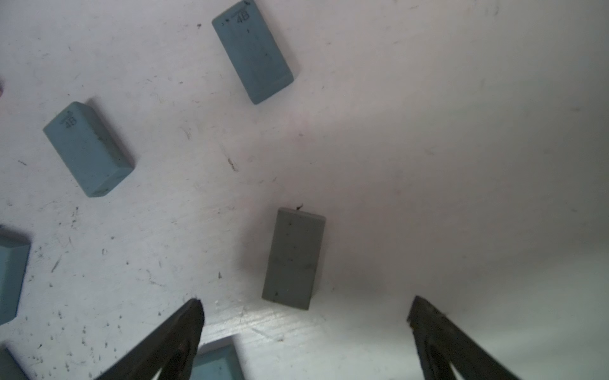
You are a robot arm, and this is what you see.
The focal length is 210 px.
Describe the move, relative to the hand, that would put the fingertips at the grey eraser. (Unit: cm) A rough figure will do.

left 1; up 1; forward 2

